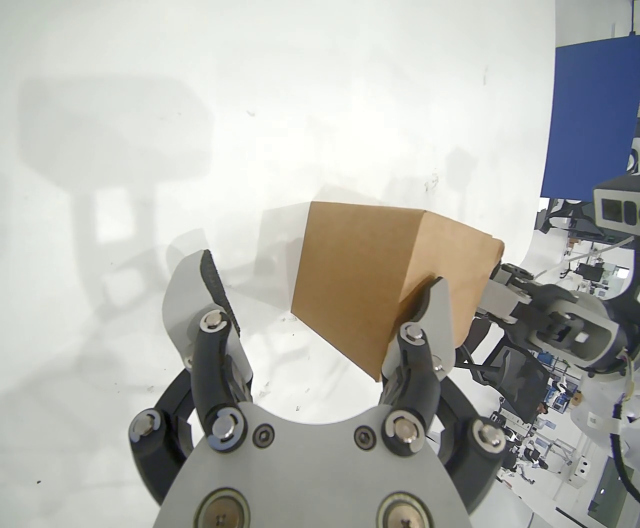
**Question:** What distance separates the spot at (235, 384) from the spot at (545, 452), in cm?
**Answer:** Approx. 812.0 cm.

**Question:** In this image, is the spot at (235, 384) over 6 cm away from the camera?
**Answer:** Yes.

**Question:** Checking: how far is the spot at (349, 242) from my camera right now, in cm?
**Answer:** Approx. 12.7 cm.

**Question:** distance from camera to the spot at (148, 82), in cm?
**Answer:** Approx. 9.3 cm.

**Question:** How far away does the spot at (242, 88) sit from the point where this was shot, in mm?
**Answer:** Approx. 114 mm.

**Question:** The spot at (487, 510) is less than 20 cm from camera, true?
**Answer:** No.

